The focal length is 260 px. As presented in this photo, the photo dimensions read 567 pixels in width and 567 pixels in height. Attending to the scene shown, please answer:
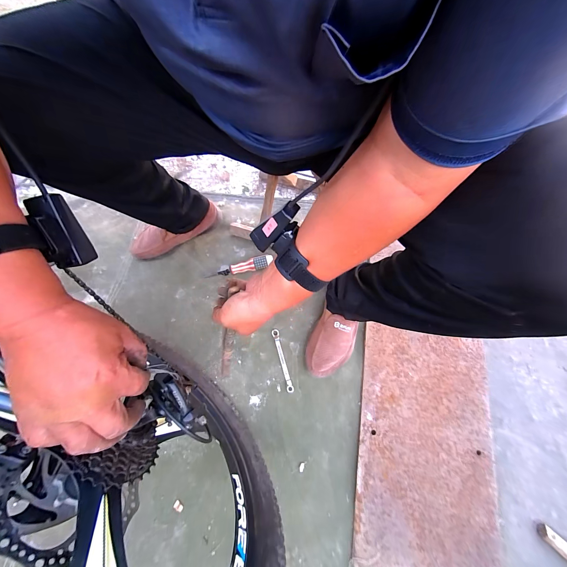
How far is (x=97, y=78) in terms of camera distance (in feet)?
0.94

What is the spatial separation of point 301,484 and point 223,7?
2.167ft

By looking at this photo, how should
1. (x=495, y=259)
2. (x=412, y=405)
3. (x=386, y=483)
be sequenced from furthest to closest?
(x=412, y=405) > (x=386, y=483) > (x=495, y=259)

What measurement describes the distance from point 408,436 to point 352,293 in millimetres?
314

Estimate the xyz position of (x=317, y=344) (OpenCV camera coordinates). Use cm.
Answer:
(7.4, 13.2, 55.9)

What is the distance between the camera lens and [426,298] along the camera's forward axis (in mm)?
310

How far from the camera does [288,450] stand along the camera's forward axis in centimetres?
52.8

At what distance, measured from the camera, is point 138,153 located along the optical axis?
0.38 meters

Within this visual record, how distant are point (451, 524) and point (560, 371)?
15.67 inches

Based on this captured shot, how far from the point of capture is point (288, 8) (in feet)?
0.40

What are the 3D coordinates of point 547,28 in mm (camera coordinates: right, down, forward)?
(103, -100, 101)

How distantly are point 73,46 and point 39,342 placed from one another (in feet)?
0.99

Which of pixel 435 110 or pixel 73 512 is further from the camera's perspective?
pixel 73 512

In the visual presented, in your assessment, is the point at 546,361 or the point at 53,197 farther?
the point at 546,361

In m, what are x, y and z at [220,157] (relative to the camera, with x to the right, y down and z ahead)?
(-0.209, -0.415, 0.851)

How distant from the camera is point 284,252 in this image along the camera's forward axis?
298mm

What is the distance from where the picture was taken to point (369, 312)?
44.2 centimetres

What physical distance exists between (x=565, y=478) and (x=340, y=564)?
0.45 metres

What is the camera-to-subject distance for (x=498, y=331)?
0.850 feet

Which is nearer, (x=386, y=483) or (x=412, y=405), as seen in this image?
(x=386, y=483)

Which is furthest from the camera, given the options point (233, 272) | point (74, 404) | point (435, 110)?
point (233, 272)

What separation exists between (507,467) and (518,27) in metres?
0.70

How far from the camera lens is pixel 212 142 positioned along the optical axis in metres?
0.36
